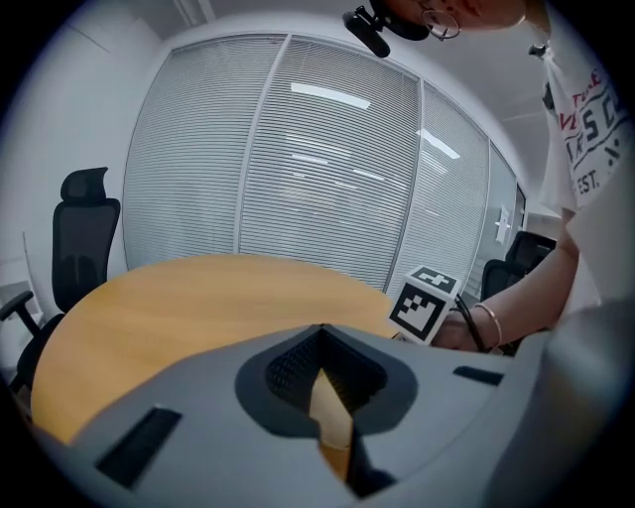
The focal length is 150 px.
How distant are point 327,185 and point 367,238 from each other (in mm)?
387

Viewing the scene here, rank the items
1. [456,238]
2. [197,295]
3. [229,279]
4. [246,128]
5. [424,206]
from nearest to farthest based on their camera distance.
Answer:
[197,295], [229,279], [246,128], [424,206], [456,238]

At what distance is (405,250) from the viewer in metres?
0.919

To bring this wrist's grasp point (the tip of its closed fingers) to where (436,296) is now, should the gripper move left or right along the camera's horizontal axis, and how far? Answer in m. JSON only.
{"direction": "right", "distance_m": 0.121}

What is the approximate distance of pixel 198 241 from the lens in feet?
2.446

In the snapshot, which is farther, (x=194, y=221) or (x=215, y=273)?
(x=194, y=221)

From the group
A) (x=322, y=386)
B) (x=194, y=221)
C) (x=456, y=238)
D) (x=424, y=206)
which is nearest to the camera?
(x=322, y=386)

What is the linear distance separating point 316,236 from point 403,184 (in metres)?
0.634

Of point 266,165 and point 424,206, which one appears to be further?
point 424,206

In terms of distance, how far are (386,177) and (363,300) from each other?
723 millimetres

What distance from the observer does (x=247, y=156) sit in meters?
0.658

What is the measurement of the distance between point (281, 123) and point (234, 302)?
0.863 meters

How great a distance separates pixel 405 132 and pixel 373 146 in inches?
10.78

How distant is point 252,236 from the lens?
787mm

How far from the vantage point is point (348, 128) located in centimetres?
68.1

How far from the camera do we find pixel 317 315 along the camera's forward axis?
374 millimetres

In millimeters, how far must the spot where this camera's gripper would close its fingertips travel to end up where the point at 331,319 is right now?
279

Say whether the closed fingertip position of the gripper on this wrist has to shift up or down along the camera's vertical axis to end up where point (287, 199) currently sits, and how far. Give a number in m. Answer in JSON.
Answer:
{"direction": "up", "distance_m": 0.340}

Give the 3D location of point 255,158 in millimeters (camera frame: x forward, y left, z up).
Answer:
(670, 328, 500)

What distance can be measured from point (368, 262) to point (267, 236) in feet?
2.058

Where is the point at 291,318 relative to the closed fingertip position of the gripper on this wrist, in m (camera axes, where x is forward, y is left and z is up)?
(0.236, 0.075, -0.106)

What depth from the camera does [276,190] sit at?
2.416 feet

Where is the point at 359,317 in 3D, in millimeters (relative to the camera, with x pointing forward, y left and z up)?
(384, -113, -175)

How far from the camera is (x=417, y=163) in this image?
2.516ft

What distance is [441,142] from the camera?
0.743 metres

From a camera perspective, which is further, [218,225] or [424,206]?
[424,206]

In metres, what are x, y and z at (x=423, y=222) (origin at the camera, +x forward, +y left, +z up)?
(0.884, -0.707, 0.212)
